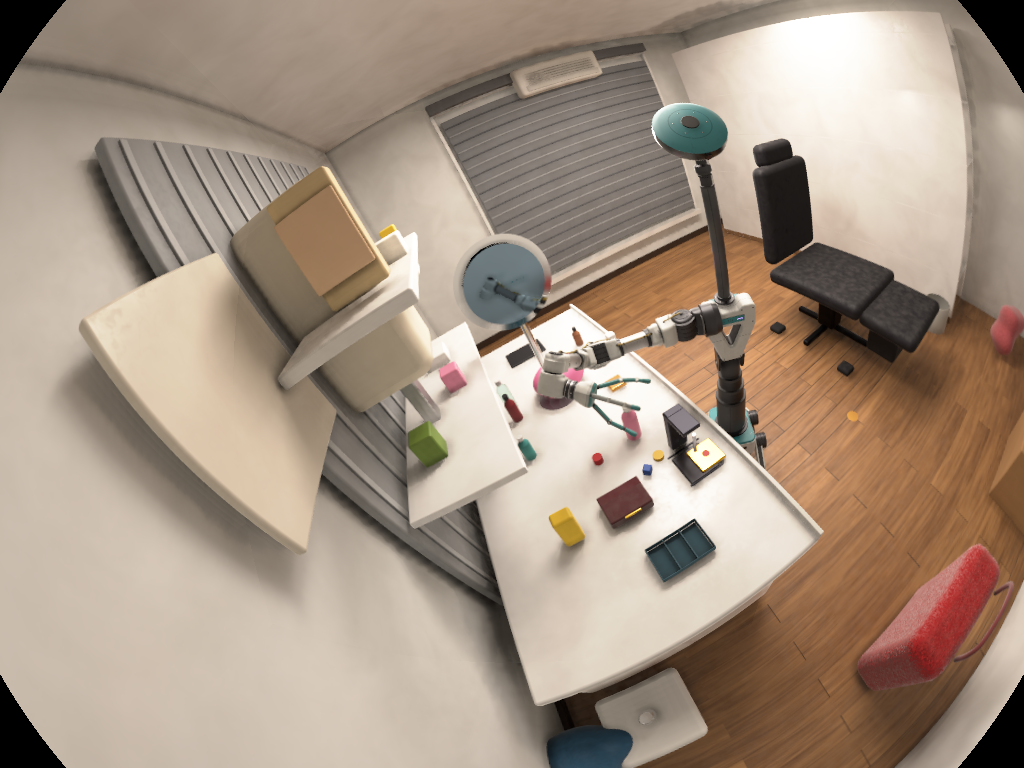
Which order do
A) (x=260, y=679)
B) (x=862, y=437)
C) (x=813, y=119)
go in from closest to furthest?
(x=260, y=679)
(x=862, y=437)
(x=813, y=119)

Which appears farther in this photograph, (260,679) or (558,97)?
(558,97)

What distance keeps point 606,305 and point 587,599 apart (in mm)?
3459

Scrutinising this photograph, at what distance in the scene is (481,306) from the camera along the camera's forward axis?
1.49 metres

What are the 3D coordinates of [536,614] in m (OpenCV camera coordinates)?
(0.086, 0.806, 1.059)

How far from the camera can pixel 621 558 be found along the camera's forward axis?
43.13 inches

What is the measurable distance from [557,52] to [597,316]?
10.668 feet

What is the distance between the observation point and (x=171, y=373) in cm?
40.6

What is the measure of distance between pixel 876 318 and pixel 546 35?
3.55m

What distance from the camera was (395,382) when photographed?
1090mm

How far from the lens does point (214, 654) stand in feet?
0.94

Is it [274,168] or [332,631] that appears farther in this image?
[274,168]

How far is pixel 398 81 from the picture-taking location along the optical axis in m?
2.01

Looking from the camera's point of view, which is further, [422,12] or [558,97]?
[558,97]

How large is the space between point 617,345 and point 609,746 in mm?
1613

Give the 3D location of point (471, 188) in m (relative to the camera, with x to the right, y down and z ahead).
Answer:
(-0.442, -2.136, 3.458)

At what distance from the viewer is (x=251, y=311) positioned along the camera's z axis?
28.49 inches

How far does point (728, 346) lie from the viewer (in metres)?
1.30

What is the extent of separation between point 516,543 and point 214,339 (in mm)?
1244

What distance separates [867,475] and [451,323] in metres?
4.25

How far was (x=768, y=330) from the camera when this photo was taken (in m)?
2.51

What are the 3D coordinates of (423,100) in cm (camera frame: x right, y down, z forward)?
(-93.1, -298.1, 281.6)

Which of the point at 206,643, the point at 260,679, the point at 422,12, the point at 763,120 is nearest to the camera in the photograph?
the point at 206,643
